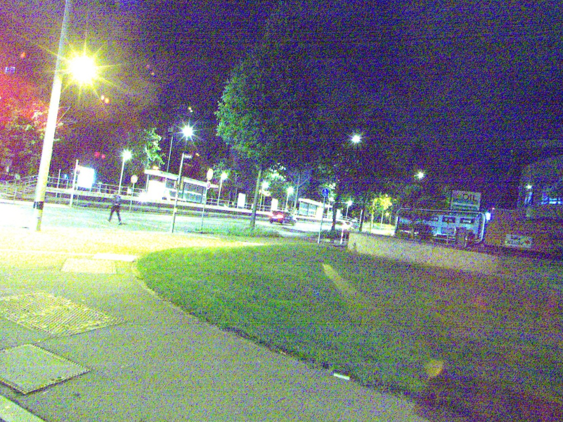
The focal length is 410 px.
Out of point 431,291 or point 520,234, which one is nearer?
point 431,291

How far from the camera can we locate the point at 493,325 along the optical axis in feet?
17.3

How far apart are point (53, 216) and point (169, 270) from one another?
15100mm

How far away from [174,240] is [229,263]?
7.36m

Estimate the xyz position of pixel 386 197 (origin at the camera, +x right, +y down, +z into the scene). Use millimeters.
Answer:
(11474, -1412, 46153)

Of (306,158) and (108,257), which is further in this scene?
(306,158)

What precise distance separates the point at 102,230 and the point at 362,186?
2626 cm

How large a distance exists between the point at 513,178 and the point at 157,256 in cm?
6172

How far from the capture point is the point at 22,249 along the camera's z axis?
344 inches

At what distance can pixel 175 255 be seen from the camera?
383 inches

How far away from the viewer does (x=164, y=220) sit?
94.0 ft

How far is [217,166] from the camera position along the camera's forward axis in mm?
70645

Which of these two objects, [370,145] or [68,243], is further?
[370,145]

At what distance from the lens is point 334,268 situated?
23.2 ft

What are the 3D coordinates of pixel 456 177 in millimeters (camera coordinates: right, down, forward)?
(33440, -6252, 81969)

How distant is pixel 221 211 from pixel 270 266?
48.1 metres

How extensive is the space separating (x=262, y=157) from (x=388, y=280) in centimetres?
1800

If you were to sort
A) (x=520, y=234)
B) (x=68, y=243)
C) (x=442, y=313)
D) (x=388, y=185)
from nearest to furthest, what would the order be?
(x=442, y=313) → (x=68, y=243) → (x=388, y=185) → (x=520, y=234)

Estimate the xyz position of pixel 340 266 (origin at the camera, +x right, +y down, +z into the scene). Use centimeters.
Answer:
(101, 91, 716)

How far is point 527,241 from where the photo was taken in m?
58.1

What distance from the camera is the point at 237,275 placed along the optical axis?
6906mm

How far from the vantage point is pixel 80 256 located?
855 cm

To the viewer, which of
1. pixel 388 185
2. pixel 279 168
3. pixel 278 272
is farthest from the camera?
pixel 388 185
